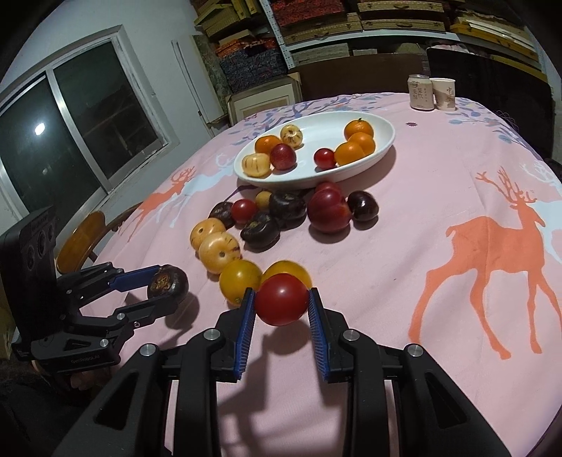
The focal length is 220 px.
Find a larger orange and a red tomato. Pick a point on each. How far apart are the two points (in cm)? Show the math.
Larger orange: at (358, 126), depth: about 26.9 cm
Red tomato: at (281, 297), depth: about 10.9 cm
Difference across the image: about 22.3 cm
Depth difference = 26.9 - 10.9 = 16.0 cm
Total distance = sqrt(difference across the image^2 + depth difference^2) = sqrt(22.3^2 + 16.0^2) = 27.4 cm
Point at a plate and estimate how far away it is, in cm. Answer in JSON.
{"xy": [322, 129], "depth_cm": 37.6}
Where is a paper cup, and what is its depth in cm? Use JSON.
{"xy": [443, 105], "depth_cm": 34.2}
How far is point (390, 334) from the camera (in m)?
0.12
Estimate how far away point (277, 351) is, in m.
0.14
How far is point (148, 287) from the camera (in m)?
0.16
